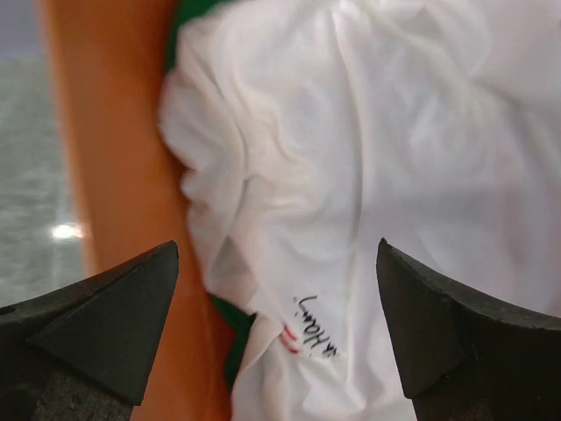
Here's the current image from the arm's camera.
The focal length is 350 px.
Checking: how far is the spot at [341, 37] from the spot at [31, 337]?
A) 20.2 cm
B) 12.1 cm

A)

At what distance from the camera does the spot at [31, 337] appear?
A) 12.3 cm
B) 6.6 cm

B)

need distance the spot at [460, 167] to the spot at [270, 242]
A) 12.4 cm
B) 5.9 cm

A)

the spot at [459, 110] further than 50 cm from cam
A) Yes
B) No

B)

